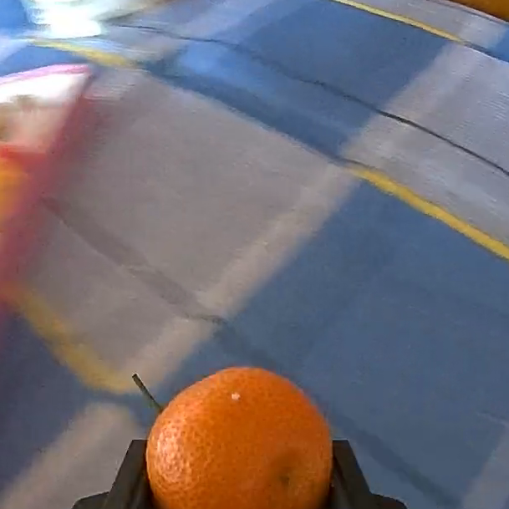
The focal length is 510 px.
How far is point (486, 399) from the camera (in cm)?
18.2
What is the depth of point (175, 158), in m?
0.268
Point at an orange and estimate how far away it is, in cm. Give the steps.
Position in the image: (241, 447)
Edges: (146, 462), (331, 462)
Size in the image = 331 − 146 = 185 px
Physical size ≈ 3.8 cm
Distance = focal length × physical size ÷ size in the image = 510 × 3.8 ÷ 185 = 10.5 cm
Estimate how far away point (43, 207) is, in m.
0.257
